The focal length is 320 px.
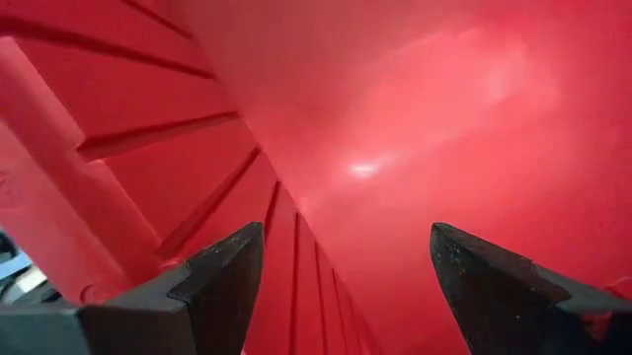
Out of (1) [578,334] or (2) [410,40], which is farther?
(2) [410,40]

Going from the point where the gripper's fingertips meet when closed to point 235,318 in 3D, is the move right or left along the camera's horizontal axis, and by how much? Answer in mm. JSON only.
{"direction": "left", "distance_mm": 31}

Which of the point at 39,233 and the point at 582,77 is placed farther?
the point at 582,77

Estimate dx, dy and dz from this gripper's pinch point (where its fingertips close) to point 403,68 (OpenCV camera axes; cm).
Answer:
(4.9, -9.8, 11.5)

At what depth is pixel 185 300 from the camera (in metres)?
0.058

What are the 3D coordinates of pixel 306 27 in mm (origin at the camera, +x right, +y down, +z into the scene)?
(-8, -104, 216)

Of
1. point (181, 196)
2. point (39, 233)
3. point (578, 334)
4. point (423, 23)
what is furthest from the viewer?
point (423, 23)

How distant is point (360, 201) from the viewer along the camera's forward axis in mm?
249

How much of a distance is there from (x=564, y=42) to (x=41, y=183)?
0.298 meters

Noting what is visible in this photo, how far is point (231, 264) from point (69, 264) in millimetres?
38

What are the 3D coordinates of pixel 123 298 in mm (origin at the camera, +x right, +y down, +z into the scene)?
(-37, 22, 59)

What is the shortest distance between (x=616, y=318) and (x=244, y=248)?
7.5 cm

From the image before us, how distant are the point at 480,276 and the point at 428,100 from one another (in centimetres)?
17.7

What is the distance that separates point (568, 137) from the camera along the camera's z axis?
23.8 cm

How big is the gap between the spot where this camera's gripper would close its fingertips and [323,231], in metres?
0.144

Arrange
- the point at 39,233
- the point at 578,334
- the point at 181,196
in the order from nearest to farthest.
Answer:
1. the point at 578,334
2. the point at 39,233
3. the point at 181,196

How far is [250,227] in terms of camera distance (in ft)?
0.327

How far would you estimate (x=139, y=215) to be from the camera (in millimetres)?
87

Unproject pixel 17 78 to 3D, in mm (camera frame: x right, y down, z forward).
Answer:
(-72, -24, 75)

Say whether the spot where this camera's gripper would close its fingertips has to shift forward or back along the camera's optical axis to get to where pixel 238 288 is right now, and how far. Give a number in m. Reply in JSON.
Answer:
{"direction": "back", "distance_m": 0.028}

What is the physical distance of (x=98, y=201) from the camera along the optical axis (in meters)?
0.080

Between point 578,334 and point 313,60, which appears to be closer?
point 578,334

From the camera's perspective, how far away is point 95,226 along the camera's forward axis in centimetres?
7.6

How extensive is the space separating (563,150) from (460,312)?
21.9 cm

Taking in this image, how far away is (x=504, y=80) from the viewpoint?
22.8 cm

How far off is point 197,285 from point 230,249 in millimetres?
19

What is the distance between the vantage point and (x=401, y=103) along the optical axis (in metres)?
0.231
